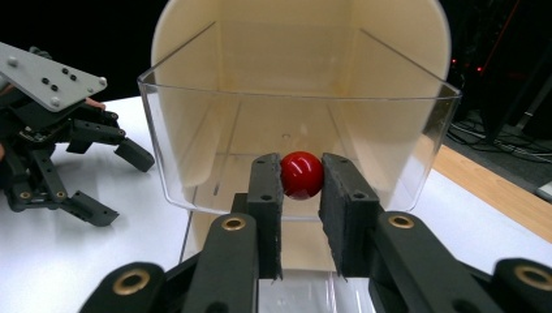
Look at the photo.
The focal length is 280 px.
Question: Of the spot at pixel (479,137) and the spot at pixel (353,224), which is a longer way from the camera? Reply in plain English.
Answer: The spot at pixel (479,137).

Question: Which is closest to the camera between the spot at pixel (512,138) and the spot at pixel (54,239)? Reply in plain English.
Answer: It looks like the spot at pixel (54,239) is nearer.

Question: What depth would a depth sensor at the camera report for the spot at pixel (155,171)? Reply in plain English.
Answer: Close to 0.33 m.

Question: The spot at pixel (353,224) is how far from the spot at pixel (512,168)? Reply in plain English.
Answer: Looks like 1.91 m.

Question: Depth reading at the spot at pixel (473,35)? Reply in plain English.
Answer: Approximately 1.67 m.

Question: From the camera, how far is the spot at pixel (512,168)? Reply in plain English.
Answer: The depth is 1.52 m.

